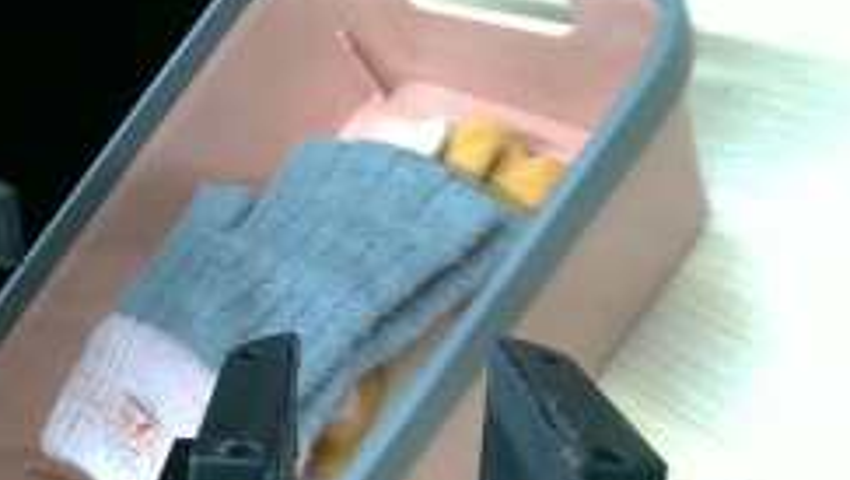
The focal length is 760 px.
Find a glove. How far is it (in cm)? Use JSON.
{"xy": [348, 261], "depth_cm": 24.0}
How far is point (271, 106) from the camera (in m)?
0.333
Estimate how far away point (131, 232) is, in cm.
32.0
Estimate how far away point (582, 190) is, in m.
0.177
